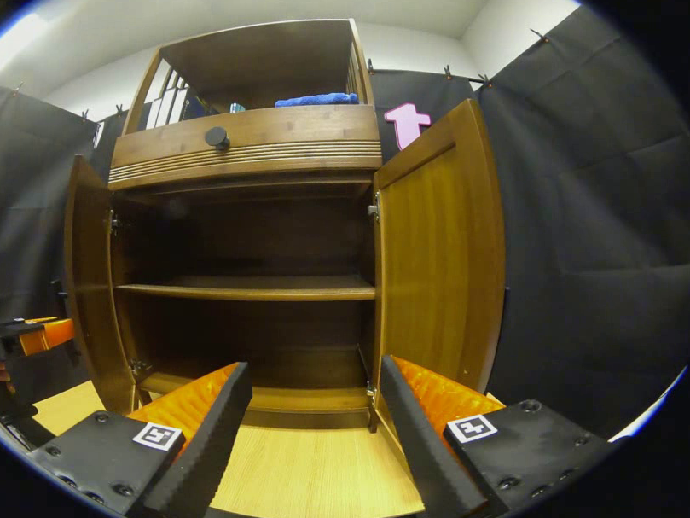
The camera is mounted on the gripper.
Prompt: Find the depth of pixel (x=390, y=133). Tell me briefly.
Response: Maybe 0.978 meters.

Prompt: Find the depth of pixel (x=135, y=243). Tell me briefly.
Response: Maybe 0.505 meters.

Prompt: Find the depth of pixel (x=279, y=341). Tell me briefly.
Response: Maybe 0.854 meters.

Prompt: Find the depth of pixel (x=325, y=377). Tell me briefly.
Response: Maybe 0.648 meters.

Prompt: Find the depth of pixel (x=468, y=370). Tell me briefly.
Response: Maybe 0.186 meters.

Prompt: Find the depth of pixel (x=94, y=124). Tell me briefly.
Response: Maybe 0.898 meters.

